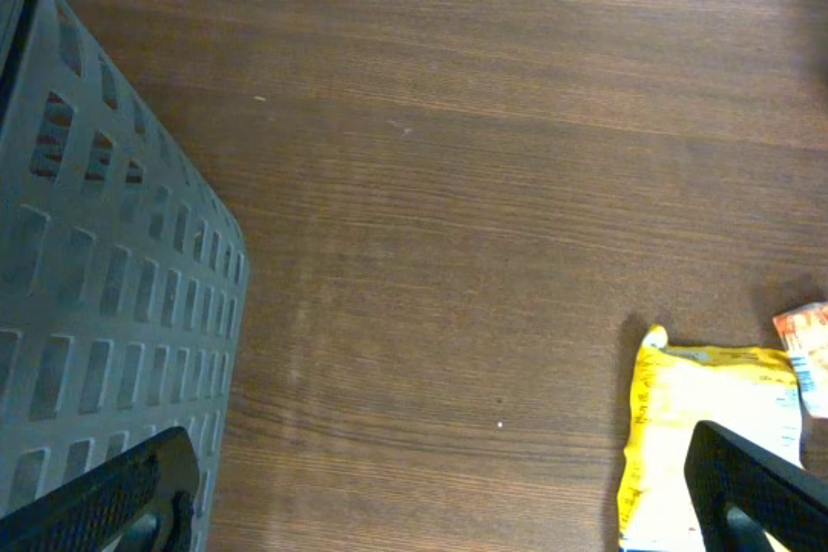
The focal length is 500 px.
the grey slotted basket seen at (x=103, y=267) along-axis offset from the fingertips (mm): 101
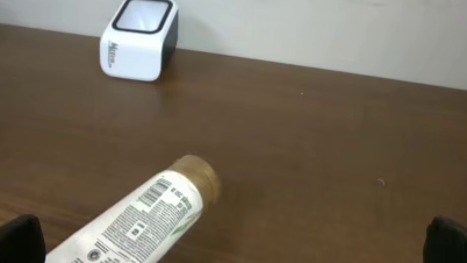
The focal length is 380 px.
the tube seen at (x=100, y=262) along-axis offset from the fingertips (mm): 102
